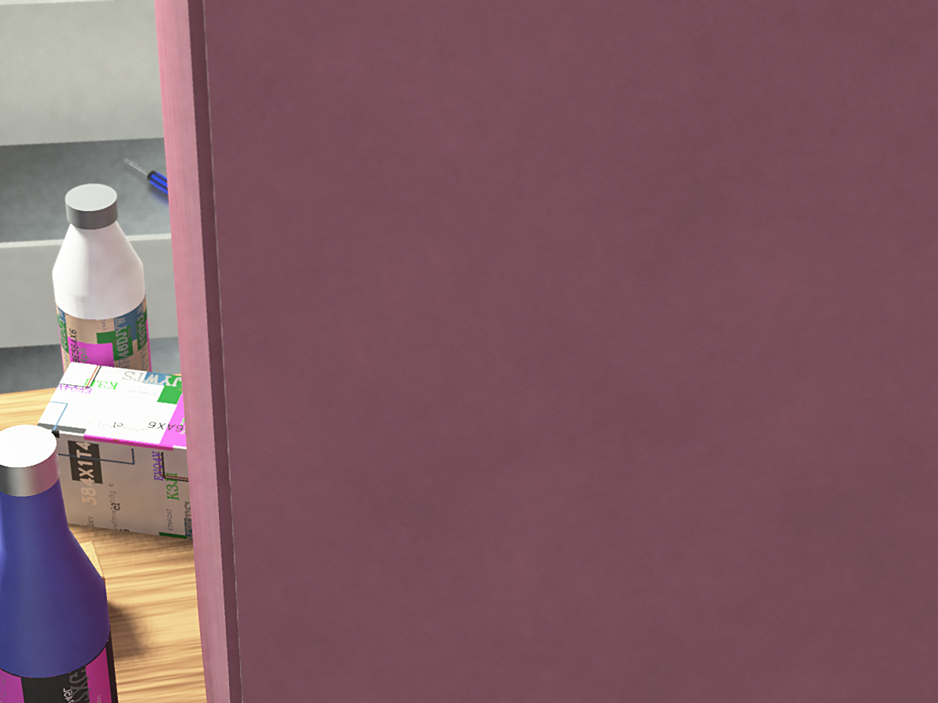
Prompt: I need the actual distance from the bottle at [100, 287] to pixel [513, 455], not the on-screen one. Report lengths in millimeters.
Response: ~677 millimetres

Prompt: which one closer to camera, pixel [513, 455] or pixel [115, 424]?
Response: Pixel [513, 455], it seems.

Prompt: Depth reading at the bottle at [100, 287]? Report lengths in millimeters.
Response: Roughly 1190 millimetres from the viewpoint.

Prompt: camera to pixel [146, 390] distance pls
Report lengths in millimeters.
Response: That's 1197 millimetres.

Prompt: Depth of pixel [191, 217] from the viewer? Report lengths in millimeters.
Response: About 592 millimetres from the camera.

Prompt: How far from pixel [146, 390] is pixel [128, 565]? Report lengths in millimeters.
Response: Around 104 millimetres.

Prompt: I want to know how far pixel [128, 565] is from the camera. Report lengths in millimeters.
Response: It's roughly 1179 millimetres from the lens.

Prompt: How far does pixel [177, 483] lie from the point of view of this shot? Report lengths in millimeters.
Response: It's 1172 millimetres away.

